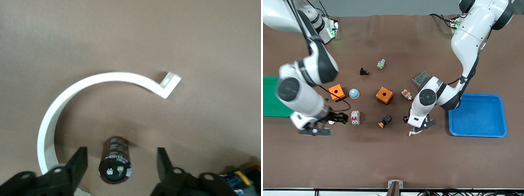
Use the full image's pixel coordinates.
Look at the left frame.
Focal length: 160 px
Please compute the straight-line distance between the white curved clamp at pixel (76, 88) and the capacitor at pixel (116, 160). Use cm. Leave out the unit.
7.4
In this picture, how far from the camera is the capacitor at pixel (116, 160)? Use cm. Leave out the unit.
13.9
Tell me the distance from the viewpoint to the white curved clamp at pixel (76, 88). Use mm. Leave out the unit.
145
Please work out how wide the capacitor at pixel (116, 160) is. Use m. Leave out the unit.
0.026
